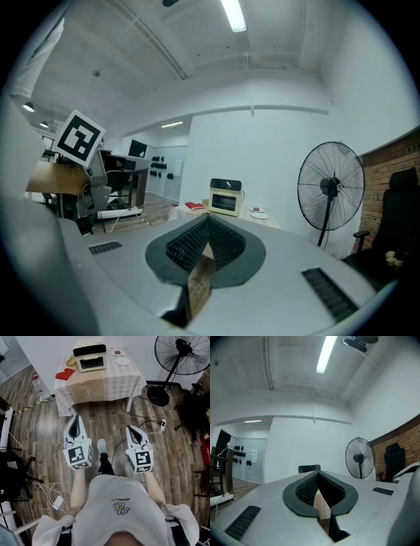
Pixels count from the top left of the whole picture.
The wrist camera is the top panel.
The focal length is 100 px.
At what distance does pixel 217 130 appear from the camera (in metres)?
1.42

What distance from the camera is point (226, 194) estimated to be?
74.2cm

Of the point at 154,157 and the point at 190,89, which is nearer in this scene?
the point at 190,89

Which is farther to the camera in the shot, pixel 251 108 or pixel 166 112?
pixel 166 112

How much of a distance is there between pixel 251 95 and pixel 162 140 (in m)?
4.42

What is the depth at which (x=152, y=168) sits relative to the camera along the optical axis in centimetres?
456.3

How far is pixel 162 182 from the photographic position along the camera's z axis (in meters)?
4.21

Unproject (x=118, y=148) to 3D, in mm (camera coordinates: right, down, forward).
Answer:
(-3681, -699, 3132)

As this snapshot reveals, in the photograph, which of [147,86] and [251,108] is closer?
[251,108]

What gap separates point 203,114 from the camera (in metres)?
1.57

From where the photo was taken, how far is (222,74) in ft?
5.00

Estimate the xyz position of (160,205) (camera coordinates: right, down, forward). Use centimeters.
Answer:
(-157.6, 126.7, 290.3)

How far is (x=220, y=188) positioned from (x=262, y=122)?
3.488 feet

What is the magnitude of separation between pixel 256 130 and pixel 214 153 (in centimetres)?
64.4

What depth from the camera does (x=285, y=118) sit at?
1.06 m

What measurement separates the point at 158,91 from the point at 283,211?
3.75 meters

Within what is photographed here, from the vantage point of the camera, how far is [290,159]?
0.99 meters
